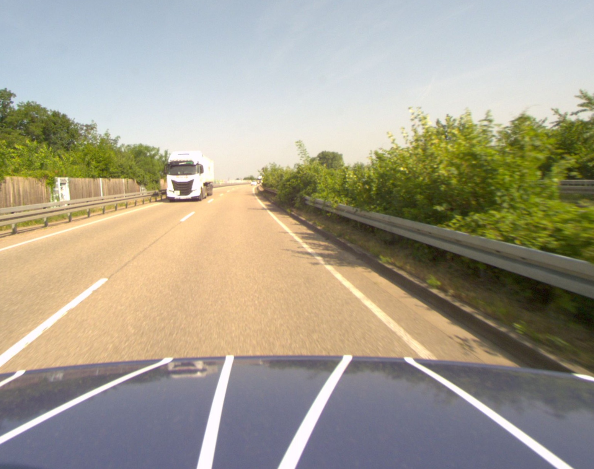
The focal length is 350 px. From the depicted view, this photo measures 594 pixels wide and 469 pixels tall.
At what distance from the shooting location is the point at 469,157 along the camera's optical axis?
5297 millimetres

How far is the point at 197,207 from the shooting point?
20818mm

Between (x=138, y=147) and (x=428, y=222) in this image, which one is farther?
(x=138, y=147)

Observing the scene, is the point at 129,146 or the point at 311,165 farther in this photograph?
the point at 129,146

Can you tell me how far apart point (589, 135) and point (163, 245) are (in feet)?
69.6

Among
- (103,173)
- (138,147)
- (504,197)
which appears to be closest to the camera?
(504,197)

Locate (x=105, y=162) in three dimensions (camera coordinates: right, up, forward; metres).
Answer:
(-14.40, 5.24, 23.47)

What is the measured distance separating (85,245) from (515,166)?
9359mm

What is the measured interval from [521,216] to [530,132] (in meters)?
1.11

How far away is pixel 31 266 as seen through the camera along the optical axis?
652 centimetres

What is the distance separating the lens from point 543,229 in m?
4.74

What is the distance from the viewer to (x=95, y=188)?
22.0 m

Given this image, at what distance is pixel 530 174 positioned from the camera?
17.5 feet

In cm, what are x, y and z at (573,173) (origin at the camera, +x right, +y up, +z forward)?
(356, 88, 537)

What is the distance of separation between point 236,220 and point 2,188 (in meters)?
10.2

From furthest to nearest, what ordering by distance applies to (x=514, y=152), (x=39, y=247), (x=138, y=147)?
(x=138, y=147) → (x=39, y=247) → (x=514, y=152)

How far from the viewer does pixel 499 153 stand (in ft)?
18.0

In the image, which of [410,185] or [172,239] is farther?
[172,239]

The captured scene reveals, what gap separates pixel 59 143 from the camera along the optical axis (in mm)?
49218

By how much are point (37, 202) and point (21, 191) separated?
4.36 ft

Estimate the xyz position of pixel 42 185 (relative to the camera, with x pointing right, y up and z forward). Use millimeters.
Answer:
(-13127, 2362, 15655)

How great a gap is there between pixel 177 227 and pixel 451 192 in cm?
930

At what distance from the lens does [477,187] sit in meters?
5.35
